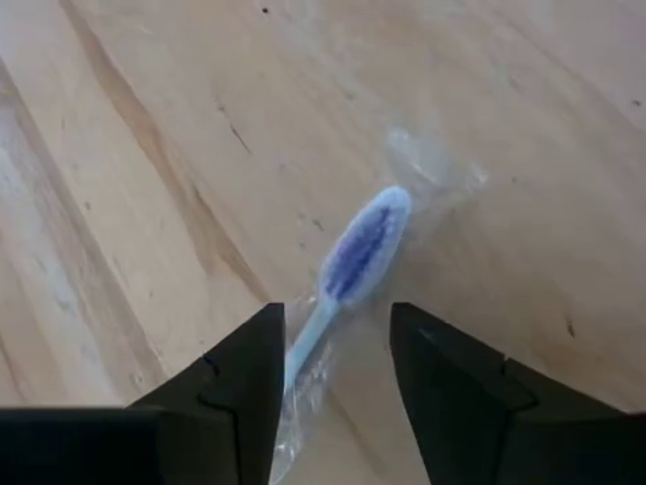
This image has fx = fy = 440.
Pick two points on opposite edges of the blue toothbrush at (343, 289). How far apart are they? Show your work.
Real size ≈ 1.3 cm
Edges: (321, 275), (360, 301)
Size in pixels = √((360 - 321)² + (301 - 275)²) = 47 px
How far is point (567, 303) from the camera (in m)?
0.09
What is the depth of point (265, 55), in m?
0.13
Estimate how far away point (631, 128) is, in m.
0.09
